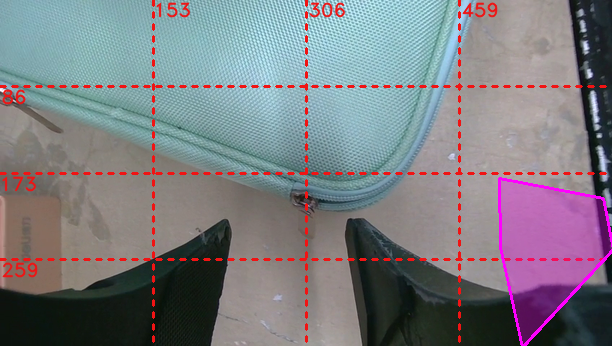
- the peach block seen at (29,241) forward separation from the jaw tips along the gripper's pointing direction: 3.0 centimeters
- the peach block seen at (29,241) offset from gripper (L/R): left 19.1 centimeters
